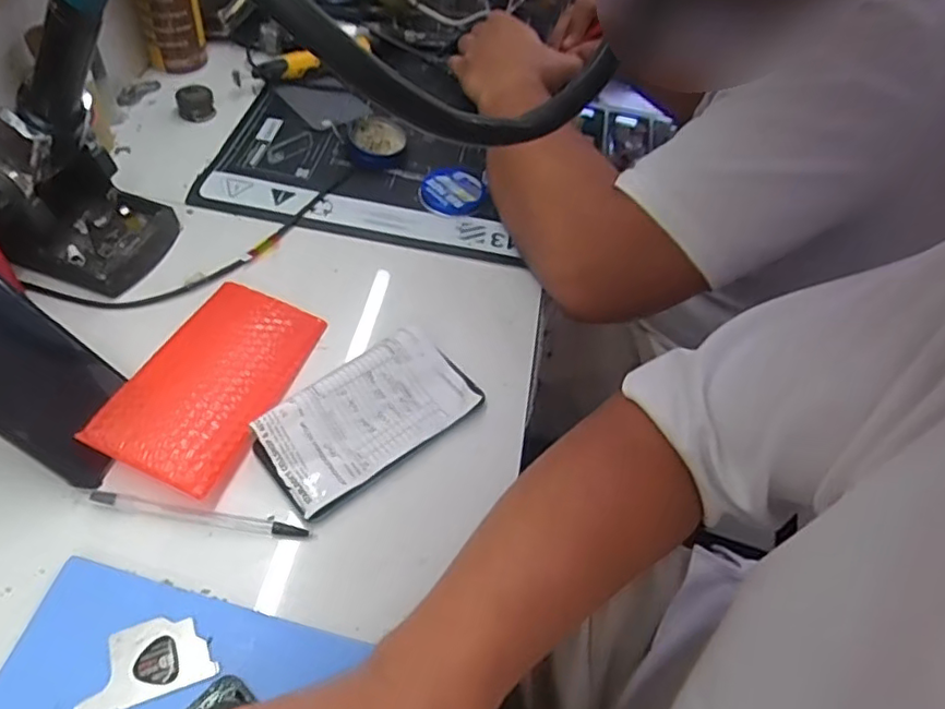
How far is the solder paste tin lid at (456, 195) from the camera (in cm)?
61.6
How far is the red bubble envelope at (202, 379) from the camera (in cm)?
45.9
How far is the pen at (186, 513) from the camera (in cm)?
40.2
